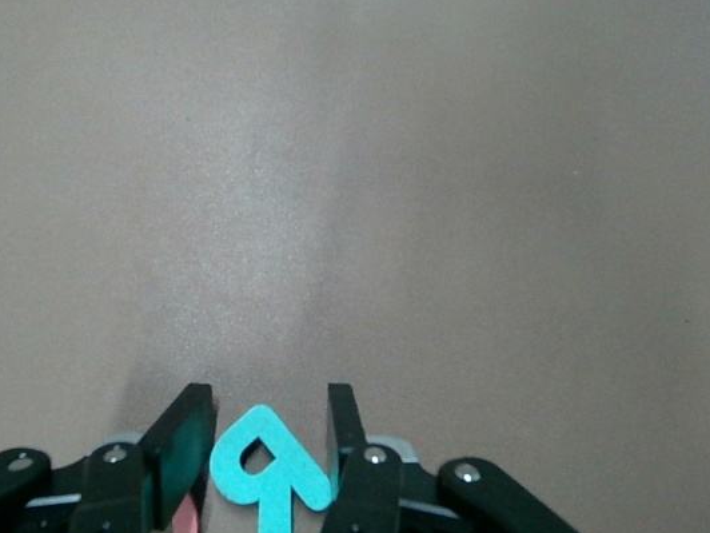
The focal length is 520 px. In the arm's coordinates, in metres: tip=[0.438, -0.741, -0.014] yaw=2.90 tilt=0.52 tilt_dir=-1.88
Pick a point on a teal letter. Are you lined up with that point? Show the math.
Teal letter: pixel (268, 476)
Spot straight below the gripper: (266, 430)
Offset right in the image ≈ 0.001 m
Offset up in the image ≈ -0.014 m
Image right, in the arm's axes = (cos(yaw), sin(yaw)) = (cos(2.90), sin(2.90)) = (-0.971, 0.239)
Image up, in the arm's axes = (-sin(yaw), cos(yaw)) = (-0.239, -0.971)
Move = offset right × image right + offset up × image up = 0.001 × (-0.971, 0.239) + (-0.014) × (-0.239, -0.971) = (0.002, 0.014) m
Goal = tip + move = (0.438, -0.741) + (0.002, 0.014) = (0.440, -0.727) m
Length of the move = √(0.002² + 0.014²) = 0.014 m
Lined up (within 0.02 m)? 0.014 < 0.02, so yes
